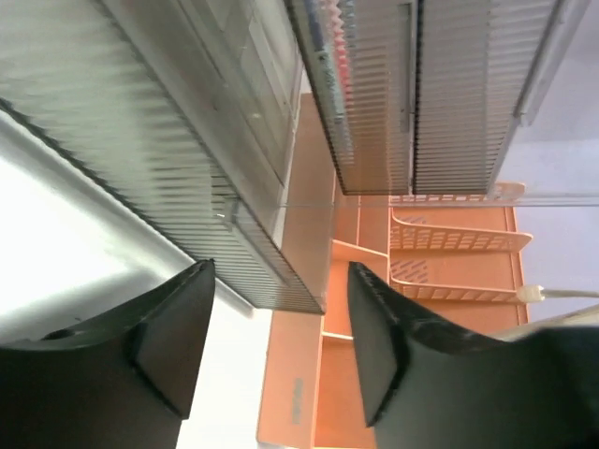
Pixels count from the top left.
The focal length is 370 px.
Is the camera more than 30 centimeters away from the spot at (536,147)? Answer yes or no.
No.

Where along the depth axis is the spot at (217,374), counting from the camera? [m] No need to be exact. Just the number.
0.21

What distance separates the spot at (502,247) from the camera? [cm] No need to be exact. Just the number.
55

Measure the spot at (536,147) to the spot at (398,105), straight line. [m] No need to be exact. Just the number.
0.09

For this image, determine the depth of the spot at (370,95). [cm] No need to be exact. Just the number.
19

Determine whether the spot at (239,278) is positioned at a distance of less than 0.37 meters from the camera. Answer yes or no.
Yes.

